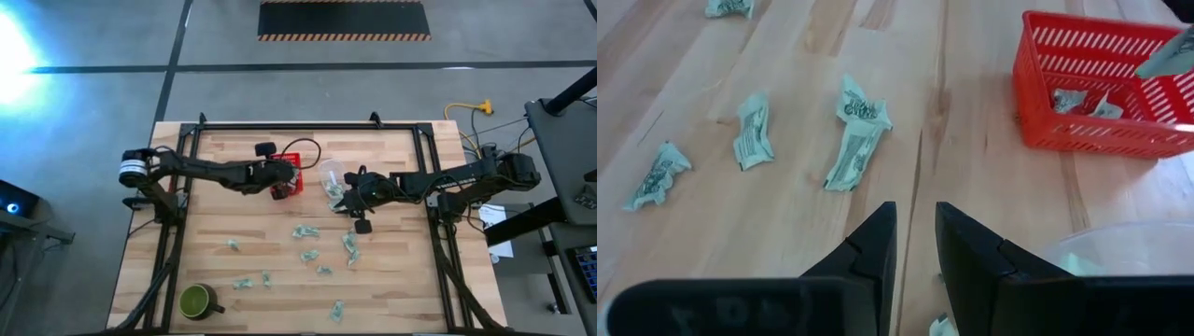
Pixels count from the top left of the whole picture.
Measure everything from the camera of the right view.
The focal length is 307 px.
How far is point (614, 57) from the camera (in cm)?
26.5
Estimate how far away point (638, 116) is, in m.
0.238
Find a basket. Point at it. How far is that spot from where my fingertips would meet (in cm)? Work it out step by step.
Where the fingertips would meet: pixel (922, 218), depth ≈ 10.9 cm
Basket: pixel (1090, 130), depth ≈ 21.9 cm
Forward = object depth - fingertip depth = 21.9 - 10.9 = 11.0 cm
Right of the fingertips ≈ 13.2 cm
Down from the fingertips ≈ -4.4 cm
Distance = √(forward² + right² + down²) = √(11.0² + 13.2² + (-4.4)²) = 17.7 cm
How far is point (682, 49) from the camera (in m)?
0.276
